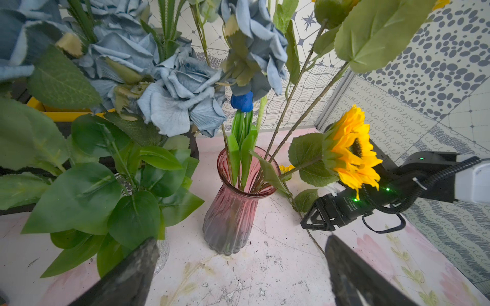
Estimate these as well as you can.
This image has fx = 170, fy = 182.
(1) Which side edge of the image, right or left, would the sunflower at pixel column 349, row 156 reach if pushed sideways along the longest route out?
Solution: Left.
(2) For an arm entering from the left edge of the camera's view, which of the sunflower at pixel column 349, row 156 or the pink vase at pixel column 230, row 215 is first in line?
Solution: The pink vase.
(3) If an ultrasonic sensor beside the lens pinged both, which echo would return last: the pink vase at pixel column 230, row 215 or the sunflower at pixel column 349, row 156?
Solution: The pink vase.
(4) If y coordinates were measured upward from the bottom edge of the photo, which of the sunflower at pixel column 349, row 156 or the pink vase at pixel column 230, row 215 would have the larger y?
Solution: The sunflower.
